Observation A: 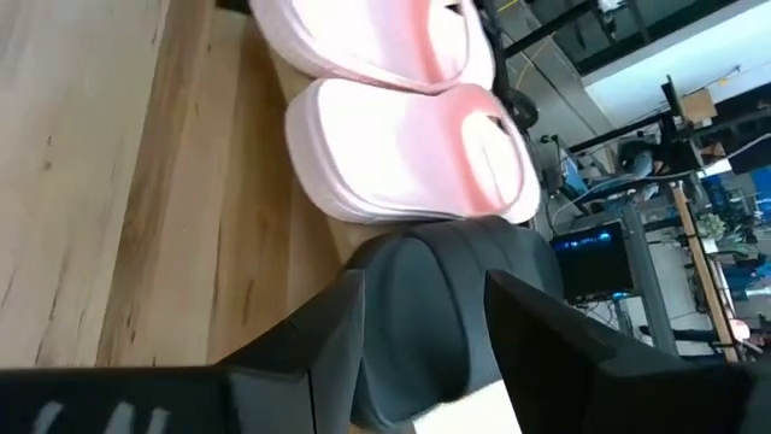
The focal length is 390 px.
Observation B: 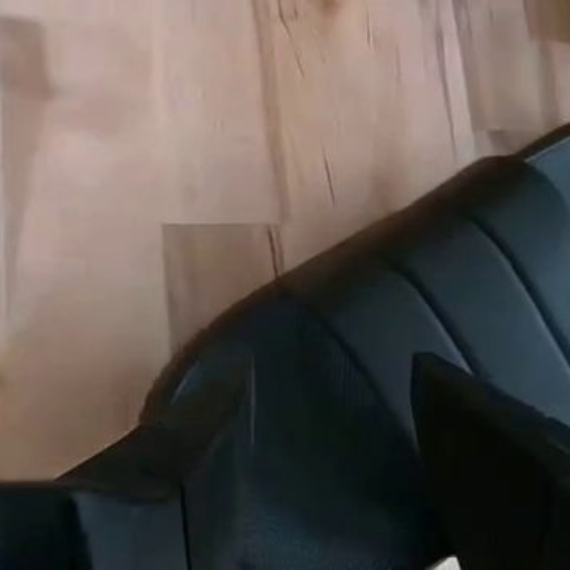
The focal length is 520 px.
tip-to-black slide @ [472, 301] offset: Right: 34 millimetres, up: 7 millimetres, forward: 23 millimetres.
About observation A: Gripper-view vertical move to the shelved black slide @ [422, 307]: Down.
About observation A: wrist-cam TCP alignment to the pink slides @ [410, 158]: Left: 1 millimetre, up: 5 millimetres.
